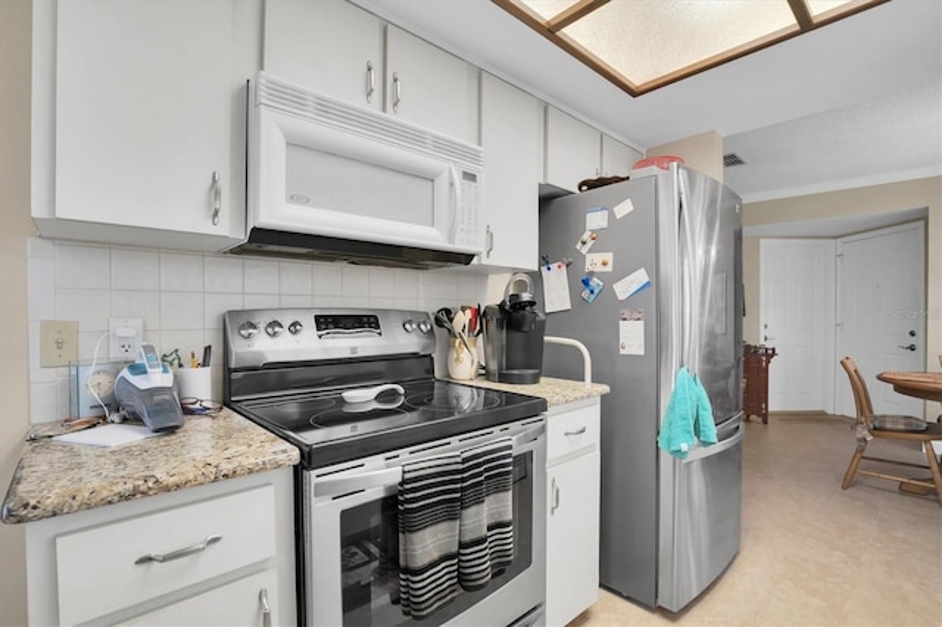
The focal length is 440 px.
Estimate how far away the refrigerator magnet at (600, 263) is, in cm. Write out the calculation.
Edges: (585, 262), (613, 262)
Real span ≈ 12.6 cm
Span in pixels = 613 − 585 = 28 px
Depth = focal length × real span / span in pixels = 440 × 12.6 / 28 = 198.0 cm
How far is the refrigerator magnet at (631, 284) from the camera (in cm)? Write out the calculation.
Edges: (614, 293), (648, 275)
Real span ≈ 16.2 cm
Span in pixels = √((648 − 614)² + (293 − 275)²) = 38 px
Depth = focal length × real span / span in pixels = 440 × 16.2 / 38 = 187.6 cm
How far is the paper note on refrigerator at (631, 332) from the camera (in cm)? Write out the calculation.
Edges: (632, 309), (631, 355)
Real span ≈ 19.7 cm
Span in pixels = √((632 − 631)² + (355 − 309)²) = 46 px
Depth = focal length × real span / span in pixels = 440 × 19.7 / 46 = 188.4 cm
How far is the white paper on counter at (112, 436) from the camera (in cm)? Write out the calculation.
Edges: (58, 435), (157, 435)
Real span ≈ 22.4 cm
Span in pixels = 157 − 58 = 99 px
Depth = focal length × real span / span in pixels = 440 × 22.4 / 99 = 99.6 cm
